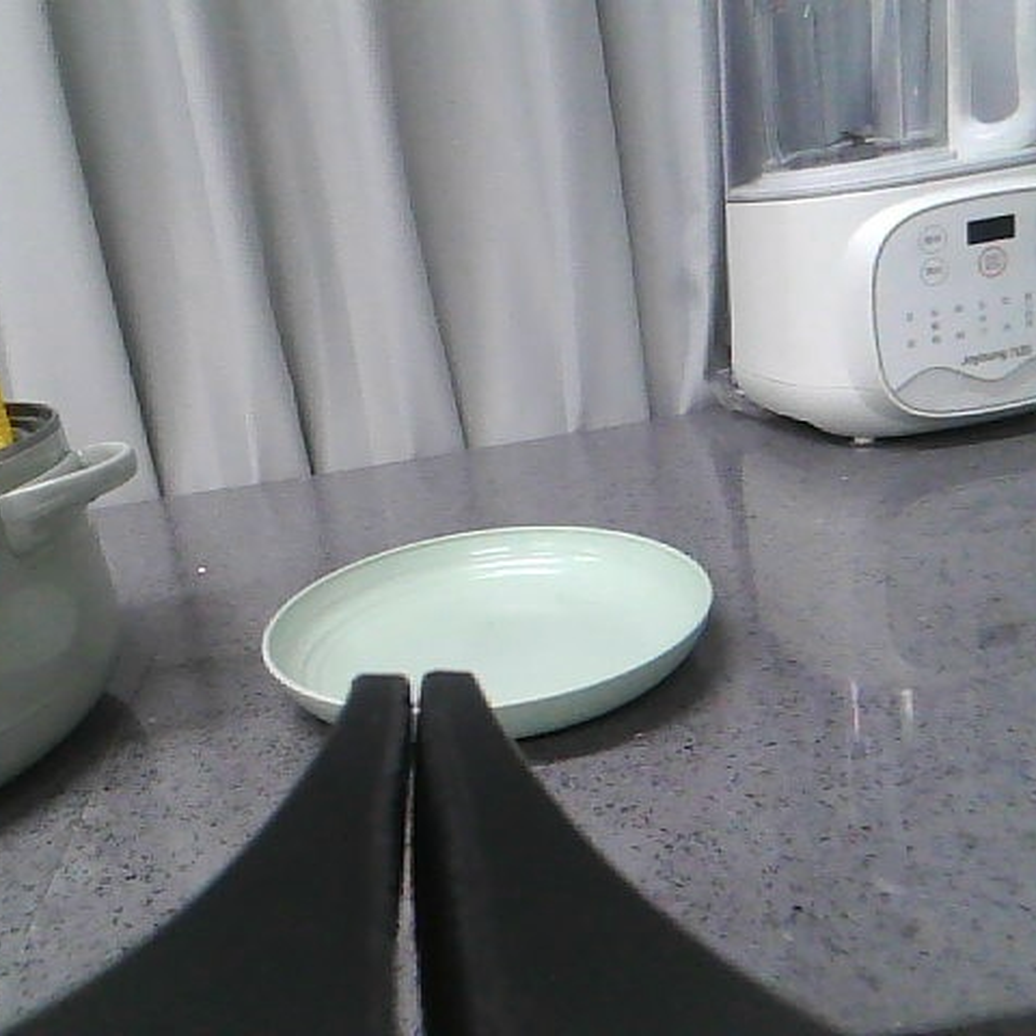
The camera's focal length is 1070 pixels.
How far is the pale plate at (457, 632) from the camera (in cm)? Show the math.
Real size ≈ 19.4 cm
Edge pixels: (266, 632), (700, 632)
Size in the image = 700 − 266 = 434 px
Distance = focal length × real size ÷ size in the image = 1070 × 19.4 ÷ 434 = 47.8 cm
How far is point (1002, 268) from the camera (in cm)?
65.0
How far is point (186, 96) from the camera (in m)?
0.798
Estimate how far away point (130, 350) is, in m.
0.861
